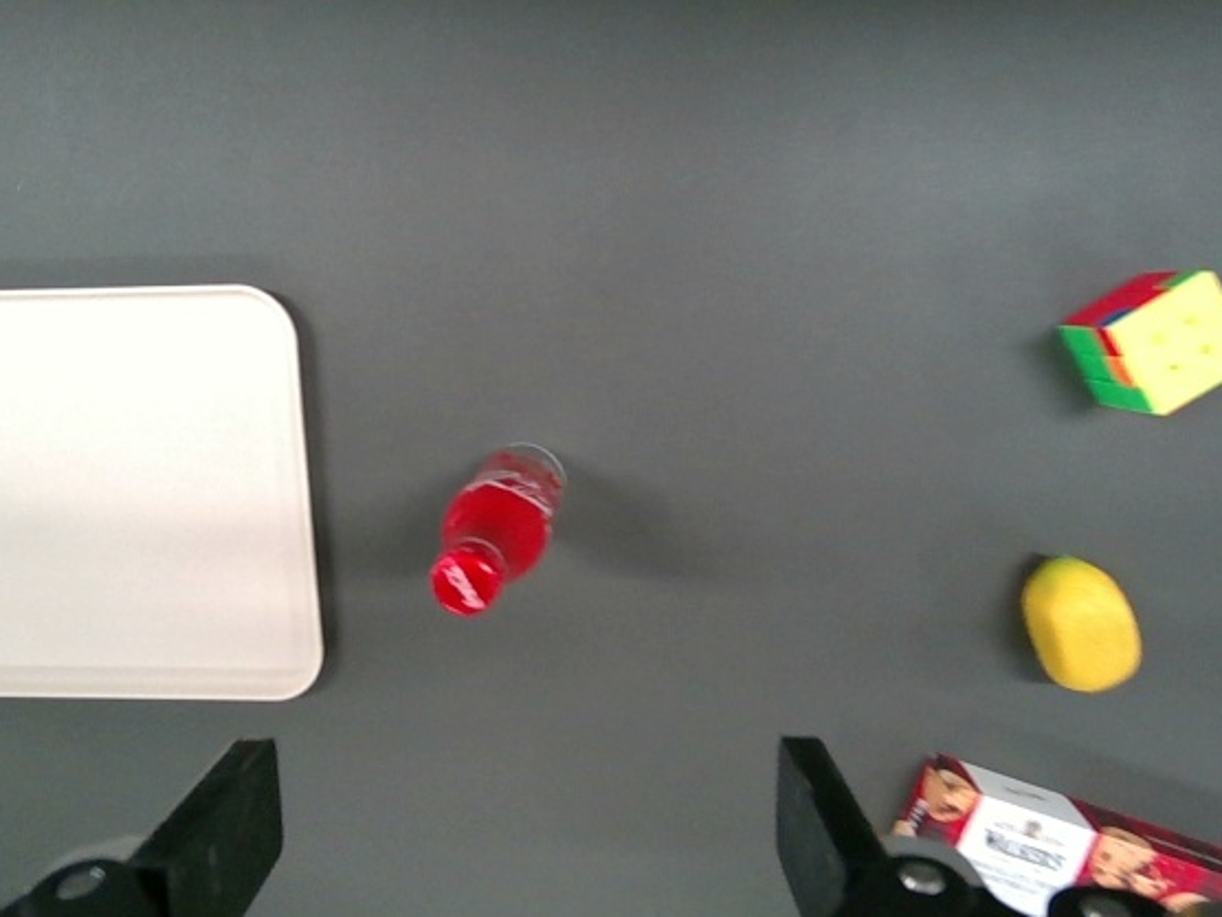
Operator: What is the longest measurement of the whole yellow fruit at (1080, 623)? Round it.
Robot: 0.08 metres
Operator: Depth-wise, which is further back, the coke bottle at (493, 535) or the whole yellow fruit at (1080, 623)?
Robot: the whole yellow fruit
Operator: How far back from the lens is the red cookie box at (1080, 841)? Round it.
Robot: 0.51 metres
